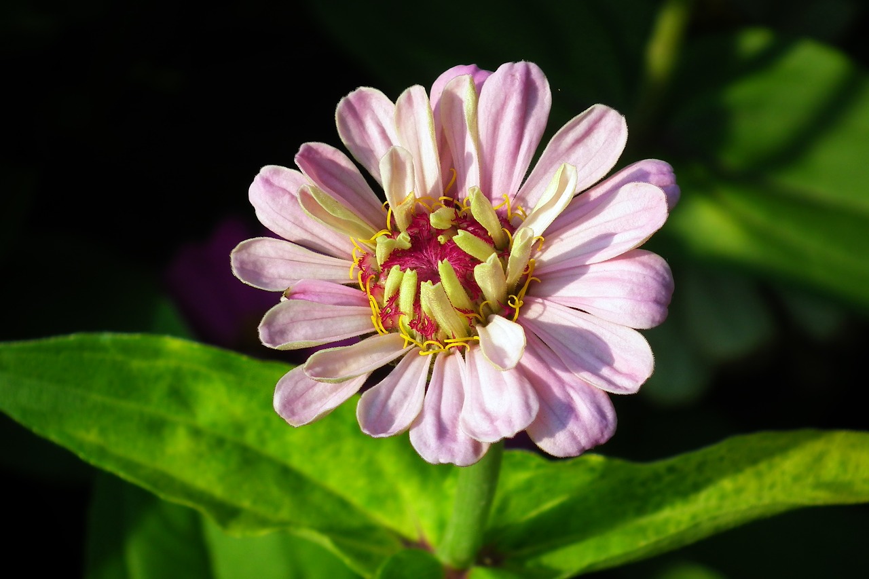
- distance between the pale pink petal at pixel (614, 288) and the pink zinnia flower at pixel (465, 268): 2.5 cm
- the pale green floret at pixel (334, 213)–the flower center at pixel (445, 269) distance: 1.6 cm
- the pale pink petal at pixel (614, 288) depth from viewpoint: 16.5 cm
